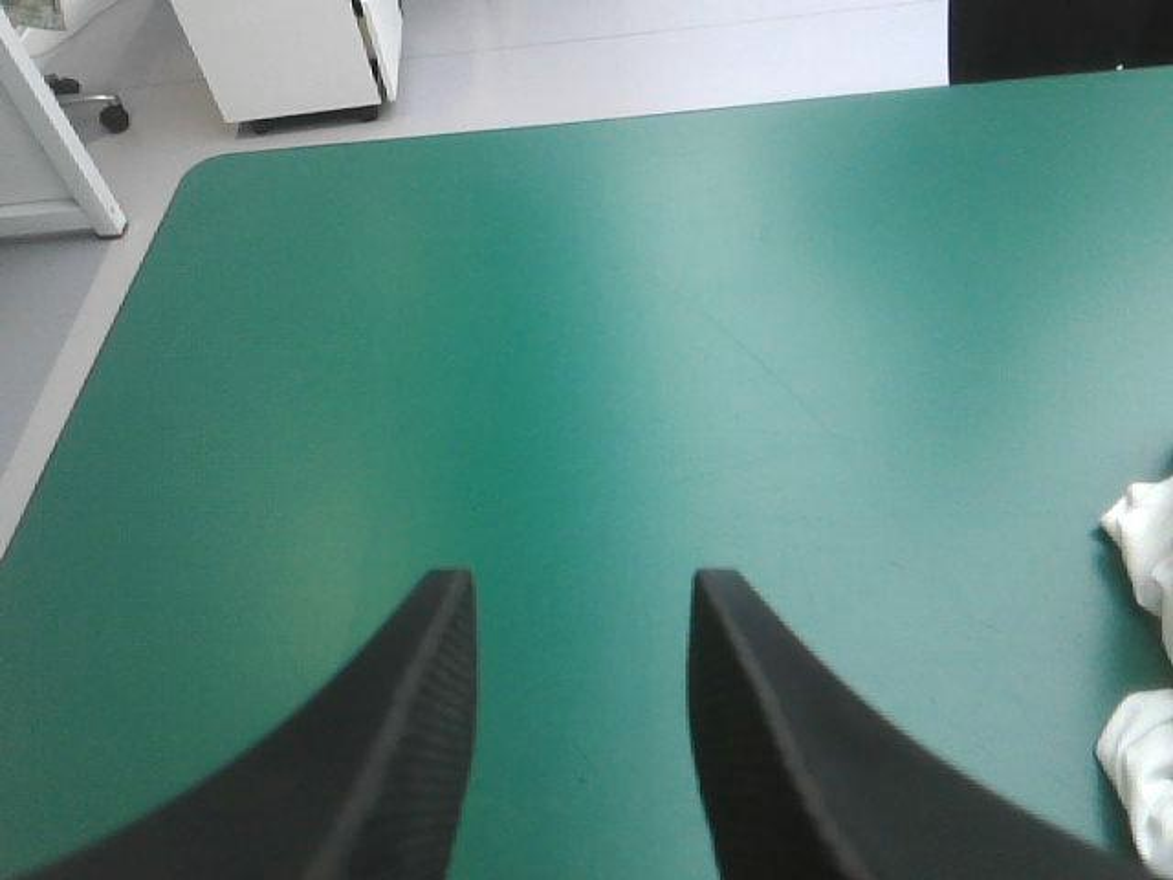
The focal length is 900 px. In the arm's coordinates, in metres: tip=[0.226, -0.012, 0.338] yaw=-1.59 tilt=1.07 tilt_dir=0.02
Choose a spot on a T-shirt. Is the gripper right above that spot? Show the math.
T-shirt: at (1148, 530)
Spot straight below the gripper: below the image
Offset right in the image ≈ 0.233 m
Offset up in the image ≈ 0.163 m
Image right, in the arm's axes = (cos(yaw), sin(yaw)) = (cos(-1.59), sin(-1.59)) = (-0.019, -1.000)
Image up, in the arm's axes = (-sin(yaw), cos(yaw)) = (1.000, -0.019)
Move = offset right * image right + offset up * image up = 0.233 * (-0.019, -1.000) + 0.163 * (1.000, -0.019) = (0.159, -0.236) m
Goal = tip + move = (0.226, -0.012) + (0.159, -0.236) = (0.385, -0.248) m
Length of the move = sqrt(0.159^2 + (-0.236)^2) = 0.285 m
Lined up (within 0.02 m)? 0.285 >= 0.02, so no
